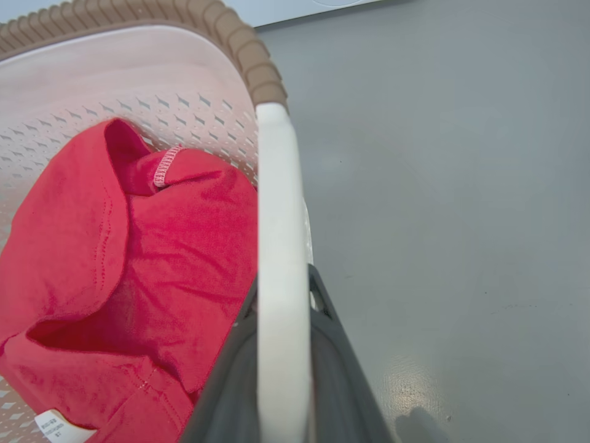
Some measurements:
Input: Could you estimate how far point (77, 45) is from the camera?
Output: approximately 0.114 m
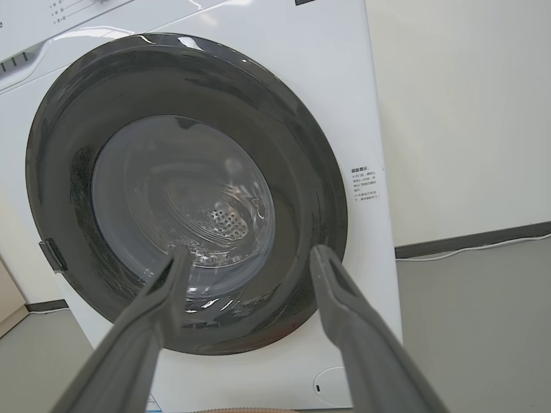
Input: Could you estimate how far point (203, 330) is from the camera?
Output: approximately 0.463 m
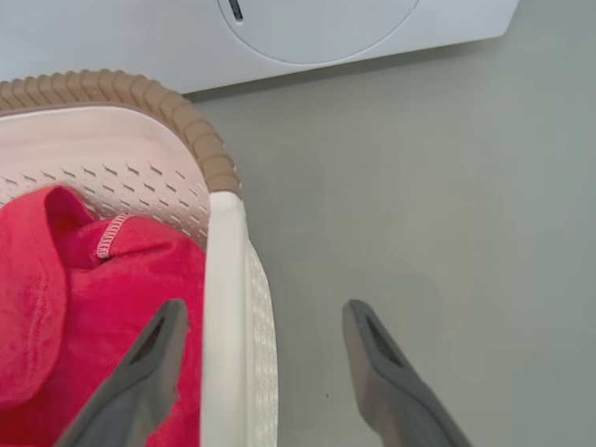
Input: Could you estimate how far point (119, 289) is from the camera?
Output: approximately 0.163 m
